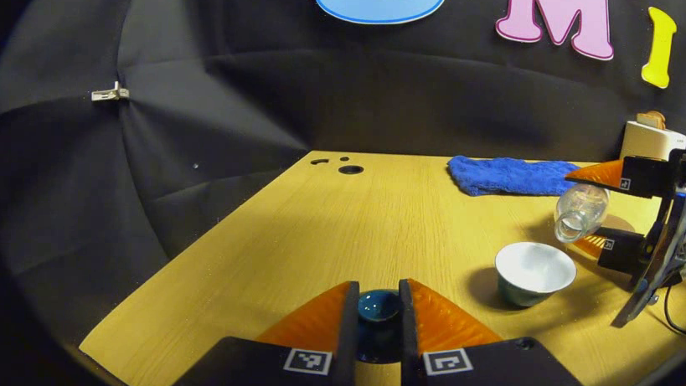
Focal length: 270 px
For this image, determine the depth of the wooden table near (x=356, y=231).
[a] 17.8 cm
[b] 8.9 cm
[c] 4.4 cm
[d] 35.8 cm
-> d
For this image, determine the depth of the blue cloth near (x=507, y=175).
[a] 20.9 cm
[b] 45.1 cm
-> b
For this image, determine the depth of the open teacup near (x=533, y=270).
[a] 4.9 cm
[b] 20.5 cm
[c] 10.0 cm
-> b
For this image, determine the depth of the point at (x=532, y=295).
[a] 10.9 cm
[b] 17.2 cm
-> b
For this image, determine the depth of the point at (x=425, y=299).
[a] 11.7 cm
[b] 20.9 cm
-> a
For this image, determine the depth of the point at (x=286, y=172).
[a] 129.4 cm
[b] 58.9 cm
-> b
From the camera's point of view, is the point at (x=498, y=137) or the dark teal teacup lid near (x=377, y=309) farther away?
[a] the point at (x=498, y=137)
[b] the dark teal teacup lid near (x=377, y=309)
-> a
